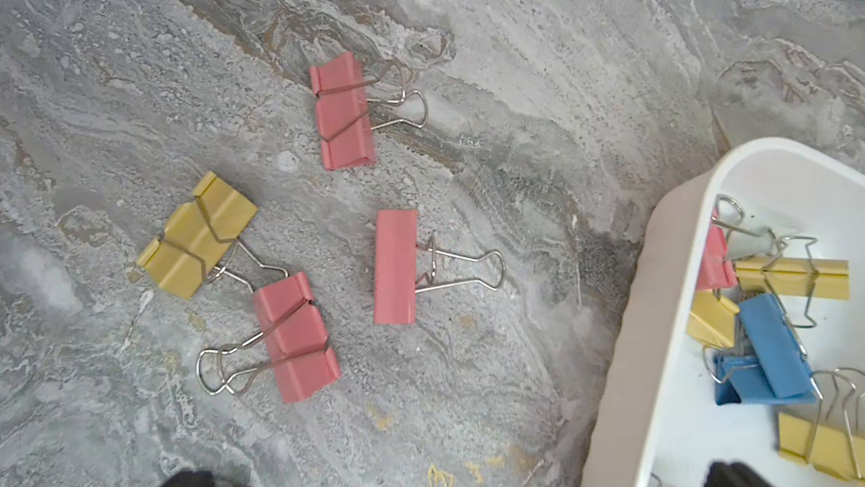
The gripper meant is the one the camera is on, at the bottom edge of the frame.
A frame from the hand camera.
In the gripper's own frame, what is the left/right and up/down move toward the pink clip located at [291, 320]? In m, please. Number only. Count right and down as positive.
[-0.076, 0.066]
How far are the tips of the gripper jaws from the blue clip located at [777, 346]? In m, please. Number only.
0.255
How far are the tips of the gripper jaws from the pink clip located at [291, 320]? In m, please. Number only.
0.158
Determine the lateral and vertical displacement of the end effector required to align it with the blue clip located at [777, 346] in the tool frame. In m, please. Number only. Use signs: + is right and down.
[0.173, 0.109]
